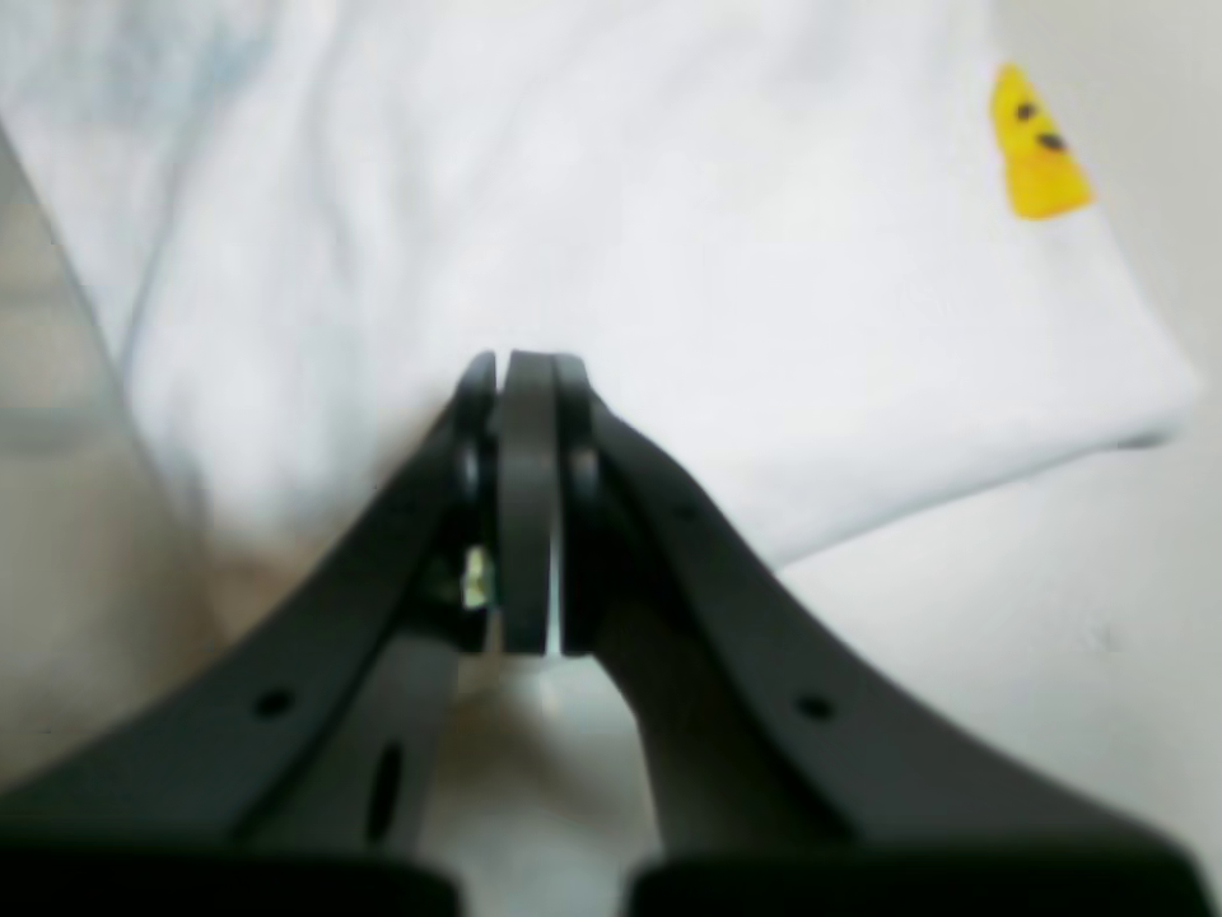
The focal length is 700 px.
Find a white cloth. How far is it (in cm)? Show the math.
Pixel: (367, 189)
Edges: (83, 284), (1133, 284)
Size in pixels = 1133 - 83 = 1050 px
Physical size ≈ 24.7 cm
Depth = focal length * physical size / size in pixels = 700 * 24.7 / 1050 = 16.5 cm
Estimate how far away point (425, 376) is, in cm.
16.6
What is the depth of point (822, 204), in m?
0.162
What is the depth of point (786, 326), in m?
0.161
